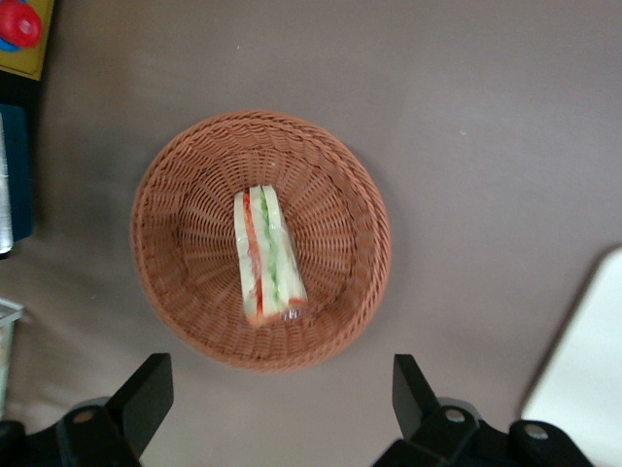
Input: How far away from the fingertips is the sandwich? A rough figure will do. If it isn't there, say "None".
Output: 22 cm.
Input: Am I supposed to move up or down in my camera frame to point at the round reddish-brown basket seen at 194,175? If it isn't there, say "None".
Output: Up.
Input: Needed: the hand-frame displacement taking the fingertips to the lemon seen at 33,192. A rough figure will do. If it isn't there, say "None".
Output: None
